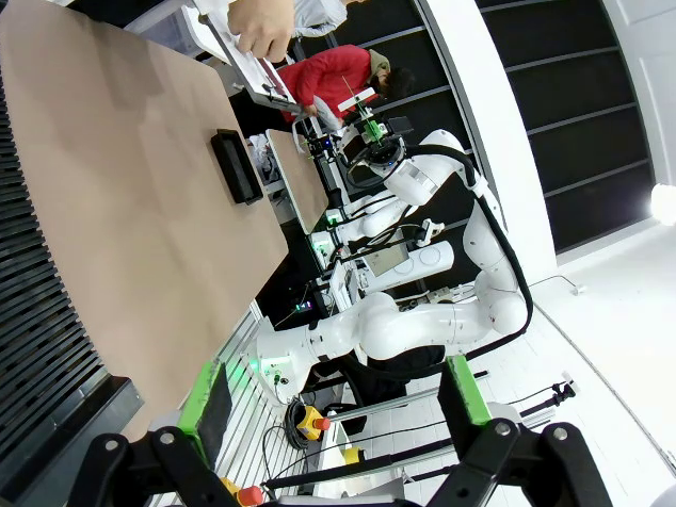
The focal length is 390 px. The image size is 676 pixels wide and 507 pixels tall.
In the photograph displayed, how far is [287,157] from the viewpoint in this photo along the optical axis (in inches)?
84.61

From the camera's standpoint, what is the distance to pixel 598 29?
3.78 meters

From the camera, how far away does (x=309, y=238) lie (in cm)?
204.5

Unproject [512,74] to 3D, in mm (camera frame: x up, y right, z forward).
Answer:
(2256, 2179, 4145)

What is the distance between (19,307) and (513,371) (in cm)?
380.9

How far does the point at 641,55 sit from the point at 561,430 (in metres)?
5.84

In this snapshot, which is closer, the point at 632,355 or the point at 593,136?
the point at 632,355

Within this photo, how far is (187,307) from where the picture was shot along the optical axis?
0.54 metres

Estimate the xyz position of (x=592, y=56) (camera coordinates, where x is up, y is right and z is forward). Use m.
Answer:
(2.666, 3.422, 3.921)

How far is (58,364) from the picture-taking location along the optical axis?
25.6 centimetres

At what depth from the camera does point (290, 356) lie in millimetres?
984

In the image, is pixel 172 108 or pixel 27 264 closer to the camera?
pixel 27 264

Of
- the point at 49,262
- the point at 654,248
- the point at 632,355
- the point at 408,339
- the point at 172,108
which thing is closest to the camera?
the point at 49,262

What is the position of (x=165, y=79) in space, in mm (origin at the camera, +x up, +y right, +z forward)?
(356, -350, 679)

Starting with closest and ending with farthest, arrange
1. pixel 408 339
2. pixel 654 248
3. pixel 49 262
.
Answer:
pixel 49 262
pixel 408 339
pixel 654 248

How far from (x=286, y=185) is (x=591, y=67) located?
470.6cm

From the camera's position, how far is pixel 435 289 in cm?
525.4

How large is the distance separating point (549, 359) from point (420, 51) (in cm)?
377.9

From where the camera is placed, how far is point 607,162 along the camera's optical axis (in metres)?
4.33

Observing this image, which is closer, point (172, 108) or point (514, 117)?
point (172, 108)

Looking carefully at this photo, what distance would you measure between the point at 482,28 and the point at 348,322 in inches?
174.41

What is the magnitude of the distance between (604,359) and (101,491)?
3.80 m

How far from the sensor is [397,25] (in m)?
4.15
